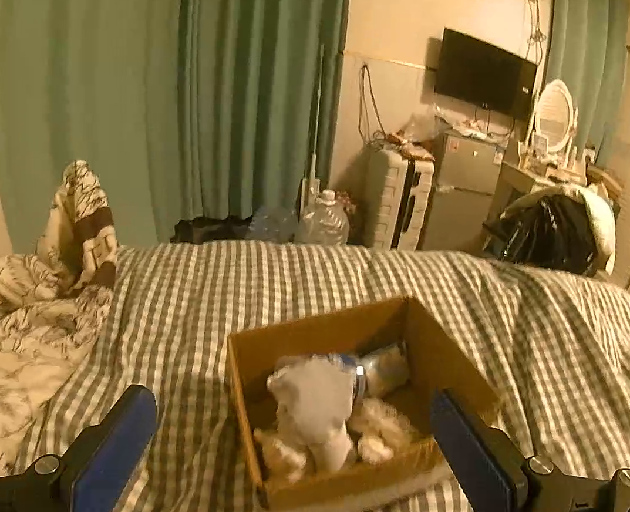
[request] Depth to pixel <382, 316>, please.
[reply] 0.408 m
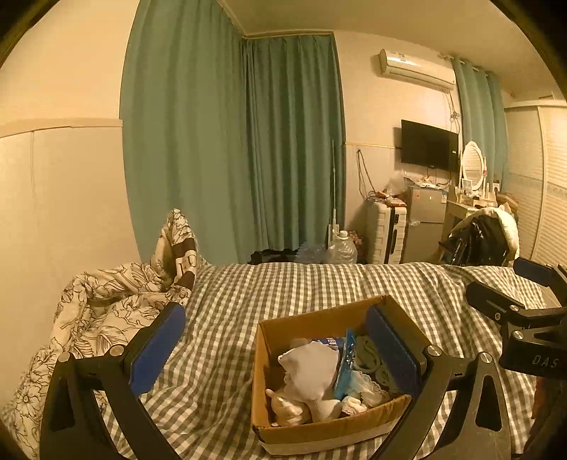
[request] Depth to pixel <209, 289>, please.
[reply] 0.518 m
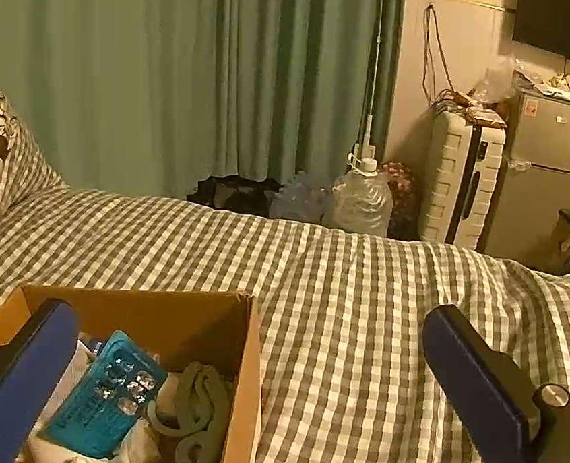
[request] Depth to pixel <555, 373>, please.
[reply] 0.297 m
